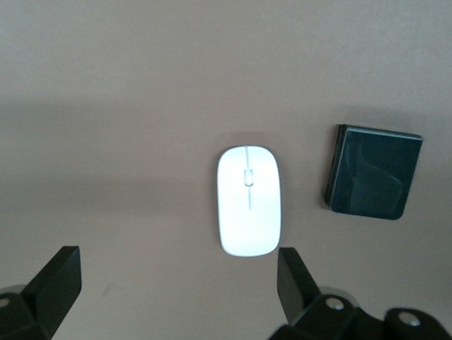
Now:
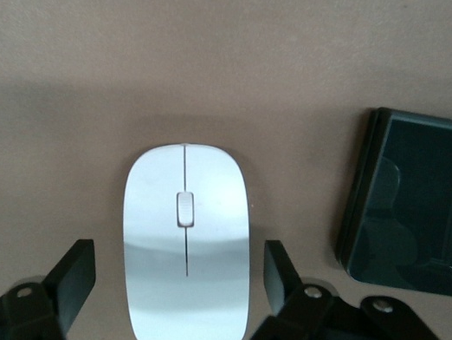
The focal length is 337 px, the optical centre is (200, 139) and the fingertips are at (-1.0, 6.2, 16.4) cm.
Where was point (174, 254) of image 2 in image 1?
[243, 198]
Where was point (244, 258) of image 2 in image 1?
[278, 204]
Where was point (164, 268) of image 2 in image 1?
[238, 205]
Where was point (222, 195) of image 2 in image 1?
[266, 170]
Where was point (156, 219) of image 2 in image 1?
[234, 183]
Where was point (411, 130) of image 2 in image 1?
[360, 136]
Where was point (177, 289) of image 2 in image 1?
[245, 214]
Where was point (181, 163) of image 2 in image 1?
[245, 155]
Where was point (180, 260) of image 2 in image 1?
[246, 201]
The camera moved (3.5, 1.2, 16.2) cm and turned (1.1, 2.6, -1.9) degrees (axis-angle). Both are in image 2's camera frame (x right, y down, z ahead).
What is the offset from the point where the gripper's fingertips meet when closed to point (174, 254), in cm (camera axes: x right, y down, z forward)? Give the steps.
In image 1: (243, 198)
Lens distortion: small
With the camera's turn undone = (243, 198) rotated by (-1.1, -2.6, 1.9) degrees = (226, 206)
Disparity in x = 226 − 174 = 52 px
Pixels from centre = 226 − 200 = 26 px
Depth = (focal length × move right − pixels from centre × move ahead) / disparity = (337 × 3.5 − 26 × 16.2) / 52 = (1179.5 − 421.2) / 52 = 758.3 / 52 = 14.6 cm
Right of the camera = (x − centre x) × depth / focal length = (174 − 200) × 14.6 / 337 = -1.1 cm
Down from the camera = (y − centre y) × depth / focal length = (254 − 139) × 14.6 / 337 = 5.0 cm
From the fingertips = (right, down, depth) − fingertips = (-1.1, 5.0, 14.6) − (-1.0, 6.2, 16.4) = (-0.1, -1.2, -1.8) cm
Between the fingers? maybe
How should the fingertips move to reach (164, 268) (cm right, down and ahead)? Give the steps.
In image 1: (238, 205)
Lens distortion: small
With the camera's turn undone = (238, 205) rotated by (-1.1, -2.6, 1.9) degrees = (220, 212)
Disparity in x = 220 − 164 = 56 px
Pixels from centre = 220 − 200 = 20 px
Depth = (focal length × move right − pixels from centre × move ahead) / disparity = (337 × 3.5 − 20 × 16.2) / 56 = (1179.5 − 324) / 56 = 855.5 / 56 = 15.3 cm
Right of the camera = (x − centre x) × depth / focal length = (164 − 200) × 15.3 / 337 = -1.6 cm
Down from the camera = (y − centre y) × depth / focal length = (268 − 139) × 15.3 / 337 = 5.9 cm
From the fingertips = (right, down, depth) − fingertips = (-1.6, 5.9, 15.3) − (-1.0, 6.2, 16.4) = (-0.6, -0.3, -1.1) cm
Between the fingers? yes
